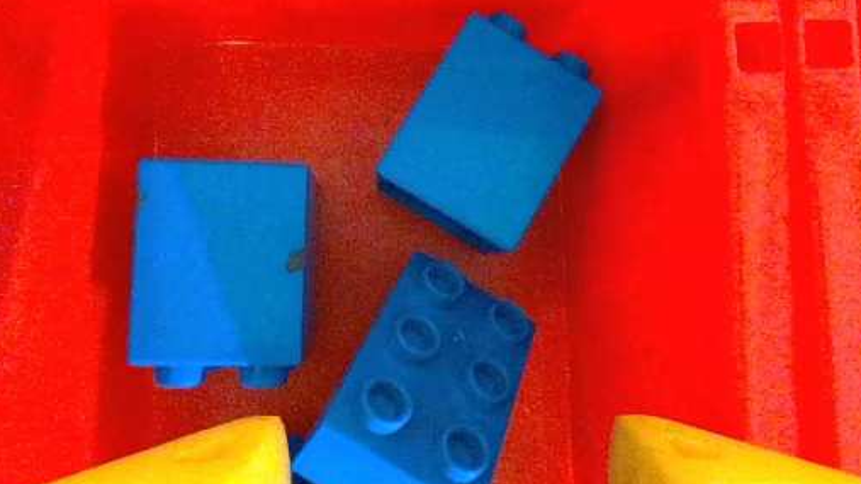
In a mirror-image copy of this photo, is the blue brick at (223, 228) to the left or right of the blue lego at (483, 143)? right
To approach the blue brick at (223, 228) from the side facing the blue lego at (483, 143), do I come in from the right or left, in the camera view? right
